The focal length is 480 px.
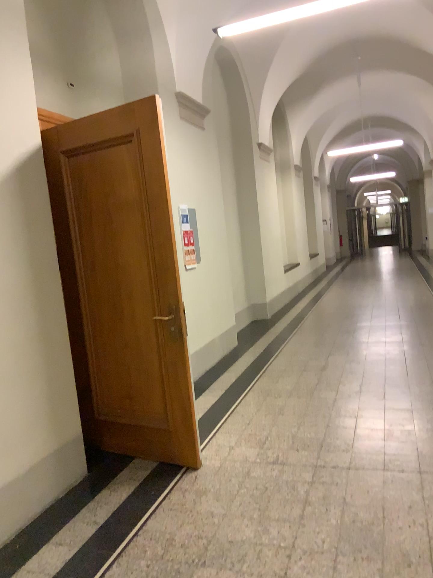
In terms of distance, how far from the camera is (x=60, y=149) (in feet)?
11.1

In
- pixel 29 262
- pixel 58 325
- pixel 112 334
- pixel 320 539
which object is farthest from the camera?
pixel 112 334

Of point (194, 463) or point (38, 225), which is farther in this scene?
point (194, 463)

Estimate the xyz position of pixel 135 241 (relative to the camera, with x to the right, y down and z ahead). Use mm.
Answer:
(-527, -269, 3143)

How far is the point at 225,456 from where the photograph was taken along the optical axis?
3.20 meters

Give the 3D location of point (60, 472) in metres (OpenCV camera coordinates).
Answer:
(-0.96, 1.17, 2.96)

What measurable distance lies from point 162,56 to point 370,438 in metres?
3.97

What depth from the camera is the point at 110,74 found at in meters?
4.56

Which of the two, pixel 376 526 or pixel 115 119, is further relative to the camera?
pixel 115 119

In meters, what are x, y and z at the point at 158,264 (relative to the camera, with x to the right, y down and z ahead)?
(-0.37, -0.12, 3.05)

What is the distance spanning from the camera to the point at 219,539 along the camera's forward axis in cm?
233

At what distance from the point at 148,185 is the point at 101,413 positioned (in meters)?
1.73

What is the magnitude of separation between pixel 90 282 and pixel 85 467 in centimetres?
126

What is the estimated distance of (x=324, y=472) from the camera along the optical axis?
2857 millimetres

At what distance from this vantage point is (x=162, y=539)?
238 cm

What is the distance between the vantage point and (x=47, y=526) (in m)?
2.59

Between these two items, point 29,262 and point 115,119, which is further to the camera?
point 115,119

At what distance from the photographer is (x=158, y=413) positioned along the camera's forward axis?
326 cm

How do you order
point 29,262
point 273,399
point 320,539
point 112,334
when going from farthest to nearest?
point 273,399
point 112,334
point 29,262
point 320,539

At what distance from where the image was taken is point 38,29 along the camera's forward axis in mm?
3590

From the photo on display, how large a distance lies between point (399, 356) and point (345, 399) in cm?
130

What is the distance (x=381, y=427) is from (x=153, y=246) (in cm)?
204

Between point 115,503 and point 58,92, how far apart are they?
3029 millimetres
